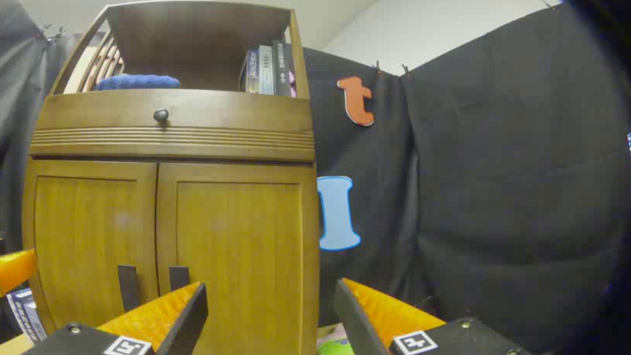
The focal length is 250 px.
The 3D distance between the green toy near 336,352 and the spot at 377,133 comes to 98.7 cm.
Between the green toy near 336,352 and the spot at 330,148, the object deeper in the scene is the spot at 330,148.
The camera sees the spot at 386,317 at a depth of 10.5 cm.
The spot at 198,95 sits 39.4 cm from the camera.
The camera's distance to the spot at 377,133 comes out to 111.4 cm.
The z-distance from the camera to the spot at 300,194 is 43.0 cm.
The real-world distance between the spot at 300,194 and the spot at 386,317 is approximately 33.5 cm.
